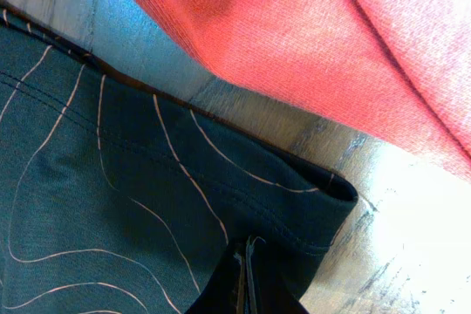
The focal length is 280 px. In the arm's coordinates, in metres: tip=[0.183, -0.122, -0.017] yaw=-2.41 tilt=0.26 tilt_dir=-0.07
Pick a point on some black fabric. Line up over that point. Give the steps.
Black fabric: at (119, 186)
Going straight down, the gripper lands at: (245, 255)
Gap right in the picture: about -0.045 m
Gap up in the picture: about 0.022 m
Picture right, in the arm's axes = (cos(yaw), sin(yaw)) = (cos(-2.41), sin(-2.41)) = (-0.744, -0.668)
Picture up, in the arm's axes = (-sin(yaw), cos(yaw)) = (0.668, -0.744)
Move = gap right * picture right + gap up * picture up = -0.045 * (-0.744, -0.668) + 0.022 * (0.668, -0.744) = (0.048, 0.014) m
New position = tip + move = (0.183, -0.122) + (0.048, 0.014) = (0.231, -0.108) m
Length of the move = sqrt(0.048^2 + 0.014^2) = 0.050 m
Already lined up (within 0.02 m)? 0.050 >= 0.02, so no
